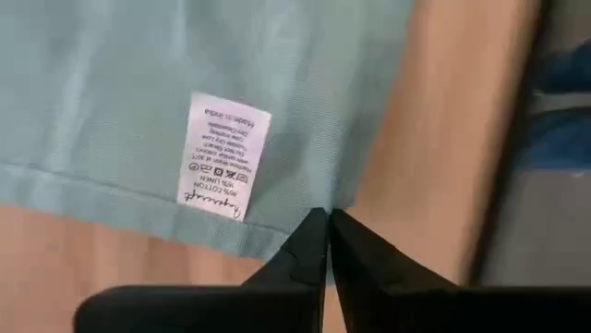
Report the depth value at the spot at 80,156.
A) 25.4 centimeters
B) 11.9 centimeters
B
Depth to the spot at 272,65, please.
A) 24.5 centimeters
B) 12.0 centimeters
B
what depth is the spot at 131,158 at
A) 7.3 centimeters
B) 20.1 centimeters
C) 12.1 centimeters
C
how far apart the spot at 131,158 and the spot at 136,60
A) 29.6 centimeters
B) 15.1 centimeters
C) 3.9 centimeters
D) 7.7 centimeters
C
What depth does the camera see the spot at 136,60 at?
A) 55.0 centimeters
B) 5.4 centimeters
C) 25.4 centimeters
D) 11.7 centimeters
D
